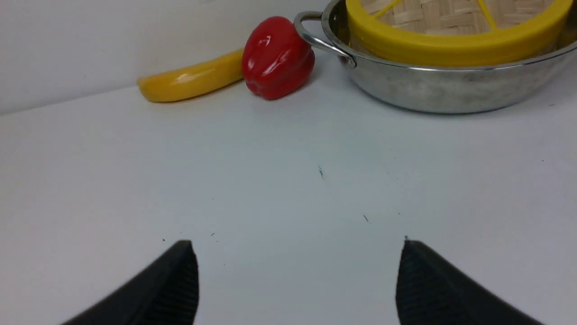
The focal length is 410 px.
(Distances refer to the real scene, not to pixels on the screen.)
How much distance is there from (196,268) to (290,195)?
22.5cm

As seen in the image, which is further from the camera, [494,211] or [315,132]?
[315,132]

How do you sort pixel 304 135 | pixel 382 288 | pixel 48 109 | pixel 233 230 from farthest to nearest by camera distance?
1. pixel 48 109
2. pixel 304 135
3. pixel 233 230
4. pixel 382 288

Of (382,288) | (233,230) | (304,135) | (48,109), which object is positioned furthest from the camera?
(48,109)

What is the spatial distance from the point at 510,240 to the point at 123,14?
44.7 cm

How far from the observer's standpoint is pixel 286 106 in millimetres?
444

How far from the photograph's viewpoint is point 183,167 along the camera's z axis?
38.4 centimetres

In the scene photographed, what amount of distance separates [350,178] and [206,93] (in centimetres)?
22.8

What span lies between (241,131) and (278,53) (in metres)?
0.09

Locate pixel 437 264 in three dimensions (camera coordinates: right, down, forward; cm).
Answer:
(3.6, 2.3, 9.9)

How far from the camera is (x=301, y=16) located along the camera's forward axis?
0.43m

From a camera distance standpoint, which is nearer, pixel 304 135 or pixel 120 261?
pixel 120 261

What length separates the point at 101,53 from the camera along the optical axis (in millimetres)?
486

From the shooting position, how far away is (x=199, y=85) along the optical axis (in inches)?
18.27

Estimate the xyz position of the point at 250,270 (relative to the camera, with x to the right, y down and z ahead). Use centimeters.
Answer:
(-2.8, 7.2, 28.5)

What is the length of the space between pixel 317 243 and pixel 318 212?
31 mm

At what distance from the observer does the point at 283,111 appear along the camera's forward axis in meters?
0.44

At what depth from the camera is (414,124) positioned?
39.1cm

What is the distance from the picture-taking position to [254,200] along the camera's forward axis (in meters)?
0.34

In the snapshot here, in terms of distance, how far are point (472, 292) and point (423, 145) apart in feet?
0.97

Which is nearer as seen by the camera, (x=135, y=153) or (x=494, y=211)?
(x=494, y=211)

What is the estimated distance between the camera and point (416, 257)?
0.10 meters

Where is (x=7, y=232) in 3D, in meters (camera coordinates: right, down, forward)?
(-0.239, 0.055, 0.345)
